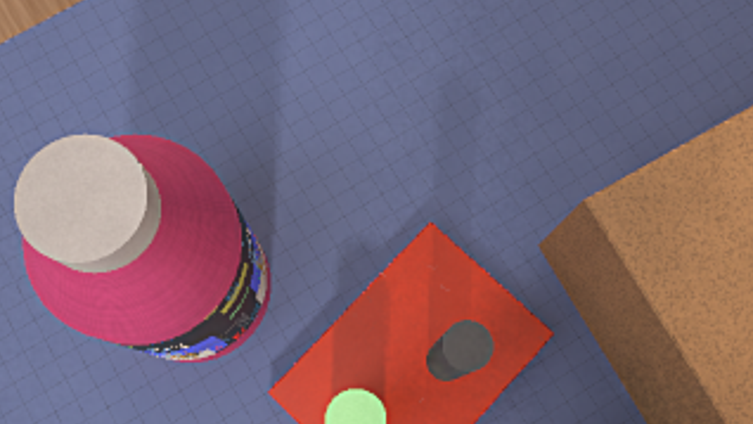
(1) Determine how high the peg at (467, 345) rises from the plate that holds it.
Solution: 6 centimeters
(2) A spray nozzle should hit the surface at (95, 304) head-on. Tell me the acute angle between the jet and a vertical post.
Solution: 58 deg
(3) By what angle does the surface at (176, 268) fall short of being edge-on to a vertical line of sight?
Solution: 32 deg
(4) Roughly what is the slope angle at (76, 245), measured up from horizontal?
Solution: 0 deg
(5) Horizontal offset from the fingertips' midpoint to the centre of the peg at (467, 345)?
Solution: 3 centimeters
